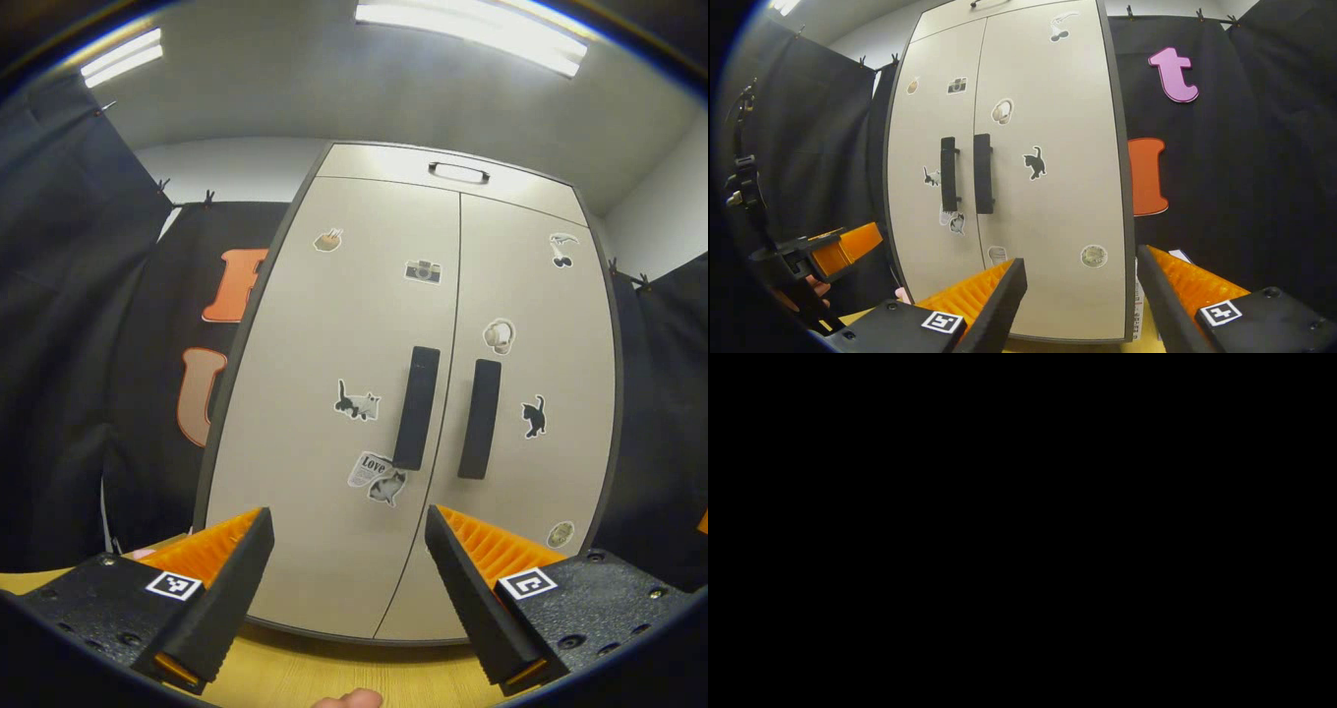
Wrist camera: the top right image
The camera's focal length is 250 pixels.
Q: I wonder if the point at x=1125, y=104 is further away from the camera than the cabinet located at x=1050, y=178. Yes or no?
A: Yes.
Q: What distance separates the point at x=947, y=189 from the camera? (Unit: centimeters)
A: 38.3 centimeters.
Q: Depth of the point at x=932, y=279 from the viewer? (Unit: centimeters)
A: 44.4 centimeters.
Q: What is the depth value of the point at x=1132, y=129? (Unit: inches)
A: 29.9 inches.
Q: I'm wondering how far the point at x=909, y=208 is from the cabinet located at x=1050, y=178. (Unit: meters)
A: 0.305 meters.
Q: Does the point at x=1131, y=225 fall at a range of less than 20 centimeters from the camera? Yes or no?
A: No.
